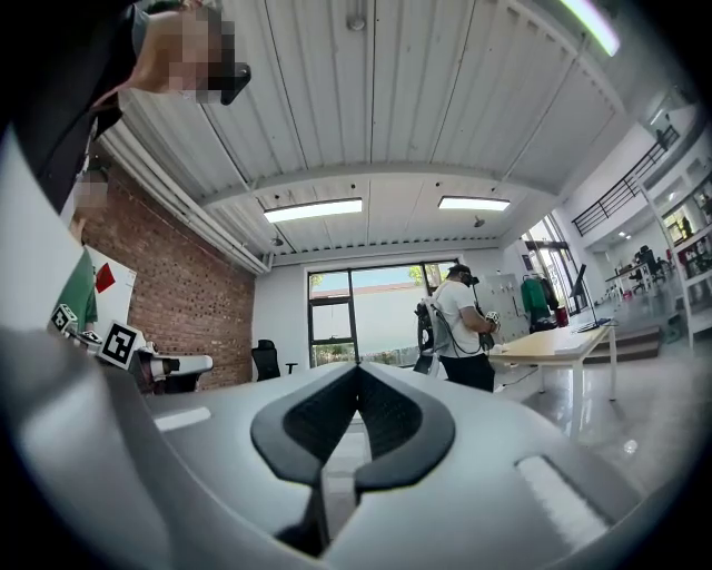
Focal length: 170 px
Operator: depth from camera for the point at (x=353, y=133)
Answer in m.
Robot: 1.29 m.
Operator: depth from camera for the point at (x=375, y=340)
Answer in m.
Robot: 3.11 m.
Operator: depth from camera for the point at (x=248, y=367)
Answer in m.
Robot: 2.49 m.
Operator: depth from camera for the point at (x=326, y=151)
Answer in m.
Robot: 1.45 m.
